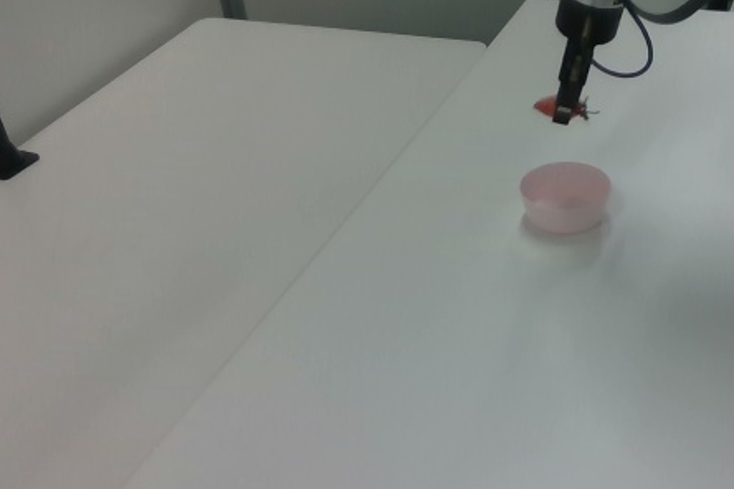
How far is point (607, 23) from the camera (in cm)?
115.2
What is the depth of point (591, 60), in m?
1.20
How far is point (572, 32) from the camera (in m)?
1.16
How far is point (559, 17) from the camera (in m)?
1.17
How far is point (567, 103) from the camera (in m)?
1.22
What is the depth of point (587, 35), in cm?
116.0
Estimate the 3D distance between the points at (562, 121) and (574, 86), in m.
0.09
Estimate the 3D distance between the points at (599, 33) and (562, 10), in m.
0.05
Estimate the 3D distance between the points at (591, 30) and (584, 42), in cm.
1.7
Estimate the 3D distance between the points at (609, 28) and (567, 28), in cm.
4.7
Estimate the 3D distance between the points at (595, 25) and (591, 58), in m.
0.06
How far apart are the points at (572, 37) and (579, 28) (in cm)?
1.4
